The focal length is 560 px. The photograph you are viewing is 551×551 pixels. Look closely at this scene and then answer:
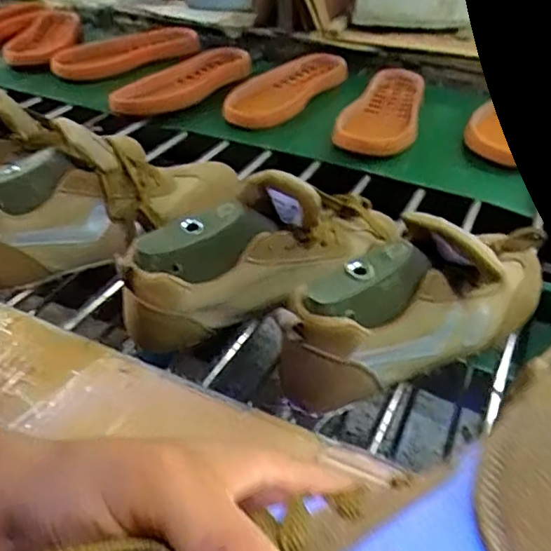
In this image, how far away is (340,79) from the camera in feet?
3.13

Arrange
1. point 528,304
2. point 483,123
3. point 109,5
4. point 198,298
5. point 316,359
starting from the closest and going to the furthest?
point 316,359 < point 198,298 < point 528,304 < point 483,123 < point 109,5

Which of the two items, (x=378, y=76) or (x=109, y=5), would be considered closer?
(x=378, y=76)

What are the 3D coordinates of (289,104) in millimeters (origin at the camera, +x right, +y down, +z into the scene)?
(23, -277, 909)

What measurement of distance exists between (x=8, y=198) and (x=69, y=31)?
949 mm

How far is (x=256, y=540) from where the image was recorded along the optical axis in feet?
0.49

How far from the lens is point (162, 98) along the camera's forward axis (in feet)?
2.78

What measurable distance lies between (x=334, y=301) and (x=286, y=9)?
36.68 inches

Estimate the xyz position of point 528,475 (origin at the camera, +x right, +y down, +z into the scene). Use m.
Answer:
(0.065, 0.052, 0.146)

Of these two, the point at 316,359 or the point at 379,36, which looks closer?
the point at 316,359

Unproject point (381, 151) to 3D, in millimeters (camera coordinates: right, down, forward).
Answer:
(146, -171, 774)

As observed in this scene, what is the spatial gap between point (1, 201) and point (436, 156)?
0.58 metres

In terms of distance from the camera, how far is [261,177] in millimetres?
460

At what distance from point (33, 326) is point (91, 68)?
72.0cm

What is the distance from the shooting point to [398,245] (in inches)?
15.97

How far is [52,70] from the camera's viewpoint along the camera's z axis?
99.7cm

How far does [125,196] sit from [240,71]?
57.0 centimetres

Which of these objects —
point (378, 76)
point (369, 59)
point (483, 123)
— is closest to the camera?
point (483, 123)

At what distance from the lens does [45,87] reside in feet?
3.34

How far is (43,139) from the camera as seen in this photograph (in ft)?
1.95

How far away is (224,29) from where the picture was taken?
3.820ft

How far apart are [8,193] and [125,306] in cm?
15.5

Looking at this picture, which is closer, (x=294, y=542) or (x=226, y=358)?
(x=294, y=542)
